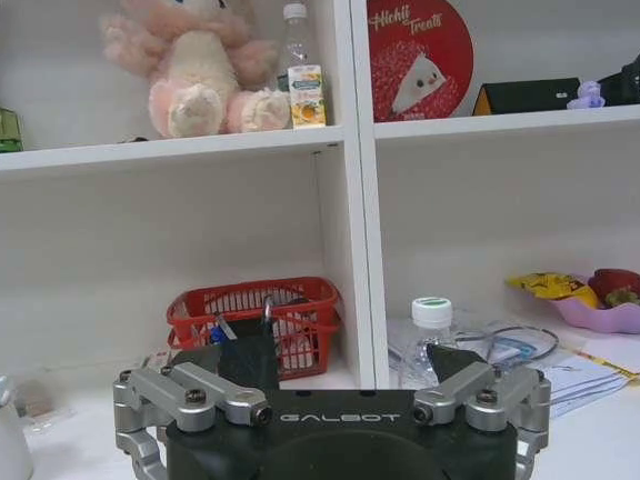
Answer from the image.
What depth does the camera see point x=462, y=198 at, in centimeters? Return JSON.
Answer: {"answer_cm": 79.7}
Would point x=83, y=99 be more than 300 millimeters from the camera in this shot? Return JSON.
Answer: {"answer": true}
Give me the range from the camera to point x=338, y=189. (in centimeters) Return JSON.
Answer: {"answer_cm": 58.3}
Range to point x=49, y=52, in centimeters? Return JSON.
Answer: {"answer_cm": 66.3}
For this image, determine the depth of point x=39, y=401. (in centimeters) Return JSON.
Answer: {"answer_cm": 57.5}
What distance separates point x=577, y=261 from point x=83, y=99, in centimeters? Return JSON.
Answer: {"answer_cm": 92.7}
